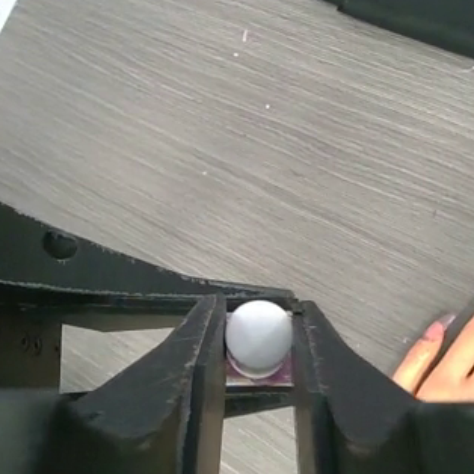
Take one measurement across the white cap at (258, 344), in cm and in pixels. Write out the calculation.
Real size ≈ 1.7 cm
Opposite edges: (258, 301), (258, 378)
Apparent size = 378 − 301 = 77 px
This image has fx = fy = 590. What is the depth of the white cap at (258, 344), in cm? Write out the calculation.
Depth = focal length × real size ÷ apparent size = 590 × 1.7 ÷ 77 = 13.0 cm
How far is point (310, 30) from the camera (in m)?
0.467
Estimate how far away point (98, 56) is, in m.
0.526
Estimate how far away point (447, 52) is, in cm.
43.2
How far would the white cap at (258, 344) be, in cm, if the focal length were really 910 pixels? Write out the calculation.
Depth = focal length × real size ÷ apparent size = 910 × 1.7 ÷ 77 = 20.1 cm
